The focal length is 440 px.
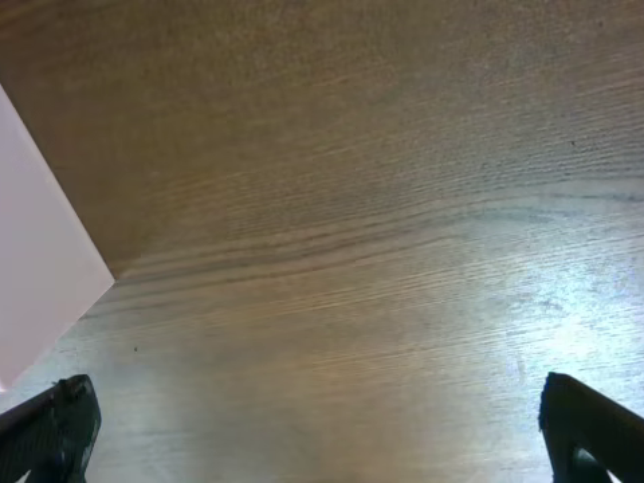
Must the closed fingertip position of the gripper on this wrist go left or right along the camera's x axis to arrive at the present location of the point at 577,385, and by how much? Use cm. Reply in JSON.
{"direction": "right", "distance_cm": 5.3}

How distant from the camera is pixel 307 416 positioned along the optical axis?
0.318 meters

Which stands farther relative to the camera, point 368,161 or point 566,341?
point 566,341

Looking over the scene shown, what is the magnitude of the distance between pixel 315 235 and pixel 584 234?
156 millimetres

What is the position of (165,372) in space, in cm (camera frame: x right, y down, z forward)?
(-11.3, 9.4, 31.0)

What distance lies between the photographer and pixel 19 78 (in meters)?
0.236

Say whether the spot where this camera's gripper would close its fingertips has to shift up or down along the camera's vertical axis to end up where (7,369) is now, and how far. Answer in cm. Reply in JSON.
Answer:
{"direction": "down", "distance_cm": 2.3}

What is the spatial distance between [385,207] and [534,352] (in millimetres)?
142

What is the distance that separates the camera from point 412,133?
0.780 feet

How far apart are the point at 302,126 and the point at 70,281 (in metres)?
0.159

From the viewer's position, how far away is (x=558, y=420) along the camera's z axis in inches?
3.52

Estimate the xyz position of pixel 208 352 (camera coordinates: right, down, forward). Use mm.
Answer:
(-79, 77, 301)

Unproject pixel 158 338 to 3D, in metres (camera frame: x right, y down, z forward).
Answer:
(-0.113, 0.067, 0.298)

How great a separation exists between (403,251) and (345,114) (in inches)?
3.46

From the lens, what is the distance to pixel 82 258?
0.259 metres

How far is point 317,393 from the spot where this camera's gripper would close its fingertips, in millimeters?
227

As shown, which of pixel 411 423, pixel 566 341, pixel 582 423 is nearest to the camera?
pixel 582 423

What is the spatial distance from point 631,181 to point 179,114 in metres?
0.253

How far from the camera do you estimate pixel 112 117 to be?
241 millimetres

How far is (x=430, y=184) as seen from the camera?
24.8cm

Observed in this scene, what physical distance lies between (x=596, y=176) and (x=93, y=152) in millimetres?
286

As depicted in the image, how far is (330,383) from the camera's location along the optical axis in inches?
12.02

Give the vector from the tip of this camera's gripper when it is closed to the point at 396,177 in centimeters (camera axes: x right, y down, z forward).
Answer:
(4.5, -7.1, 15.3)

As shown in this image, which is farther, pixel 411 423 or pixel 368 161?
pixel 411 423

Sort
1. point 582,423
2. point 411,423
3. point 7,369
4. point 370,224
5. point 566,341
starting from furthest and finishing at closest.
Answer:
point 411,423, point 566,341, point 370,224, point 7,369, point 582,423

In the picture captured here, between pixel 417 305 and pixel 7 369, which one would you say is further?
pixel 417 305

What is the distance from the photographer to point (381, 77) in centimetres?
22.8
